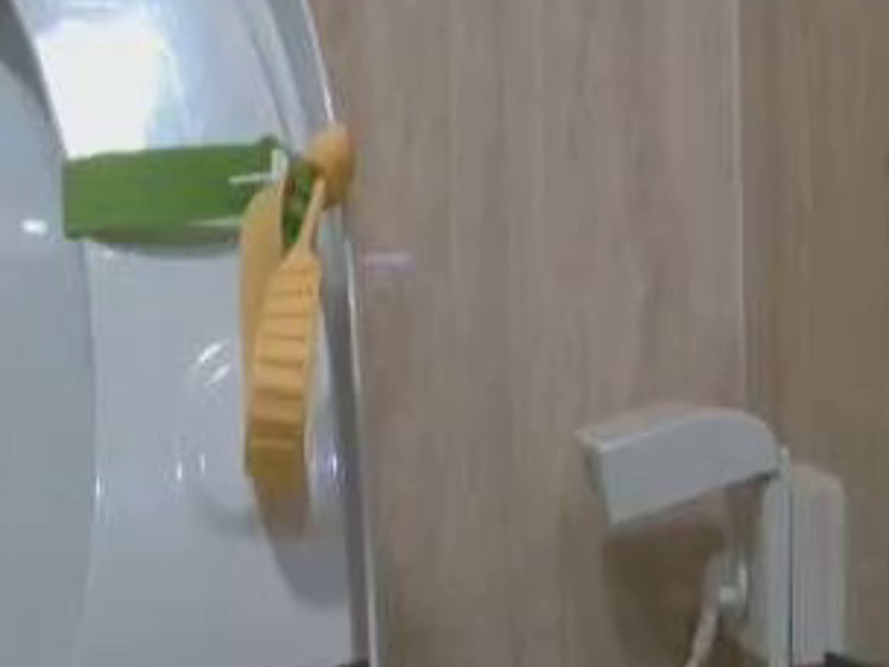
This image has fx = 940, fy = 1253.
[INFO] longest side of the green strip: 6.6 cm
